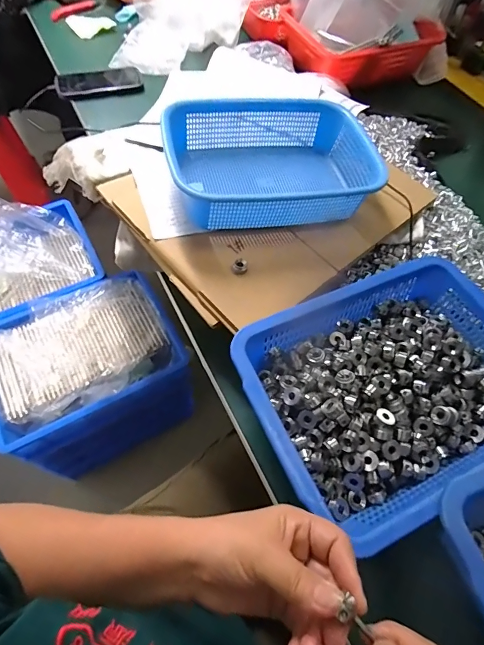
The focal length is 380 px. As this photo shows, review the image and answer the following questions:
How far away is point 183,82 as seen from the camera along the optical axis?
0.708 m

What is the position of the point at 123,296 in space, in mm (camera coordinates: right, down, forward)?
(-277, -61, 879)

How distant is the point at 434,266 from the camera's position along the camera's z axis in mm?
464

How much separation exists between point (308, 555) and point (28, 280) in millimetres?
900

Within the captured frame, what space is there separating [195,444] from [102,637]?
0.998m

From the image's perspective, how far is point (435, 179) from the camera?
0.672 metres

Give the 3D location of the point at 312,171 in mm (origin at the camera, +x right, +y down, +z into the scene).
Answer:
(111, -235, 588)

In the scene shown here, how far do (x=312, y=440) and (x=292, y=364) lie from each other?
89mm

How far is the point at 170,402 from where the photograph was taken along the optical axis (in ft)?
3.336

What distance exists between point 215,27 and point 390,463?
0.933 meters

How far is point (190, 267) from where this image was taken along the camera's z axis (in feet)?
1.524

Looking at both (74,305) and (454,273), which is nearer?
(454,273)

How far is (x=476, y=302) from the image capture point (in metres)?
0.451

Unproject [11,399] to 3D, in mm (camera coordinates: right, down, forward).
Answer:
(-482, 162, 788)

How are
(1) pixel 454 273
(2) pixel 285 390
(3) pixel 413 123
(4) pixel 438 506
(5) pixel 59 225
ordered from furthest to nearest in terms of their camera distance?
(5) pixel 59 225, (3) pixel 413 123, (1) pixel 454 273, (2) pixel 285 390, (4) pixel 438 506

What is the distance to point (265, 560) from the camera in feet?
0.828

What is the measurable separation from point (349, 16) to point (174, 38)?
14.94 inches

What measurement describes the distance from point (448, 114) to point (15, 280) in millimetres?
1077

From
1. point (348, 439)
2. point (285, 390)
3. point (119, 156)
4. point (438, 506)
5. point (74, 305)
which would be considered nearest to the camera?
point (438, 506)

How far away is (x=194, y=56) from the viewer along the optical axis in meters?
0.867

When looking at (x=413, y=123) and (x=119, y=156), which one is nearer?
(x=119, y=156)

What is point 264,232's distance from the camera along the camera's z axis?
1.690 ft

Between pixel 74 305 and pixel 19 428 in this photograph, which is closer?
pixel 19 428
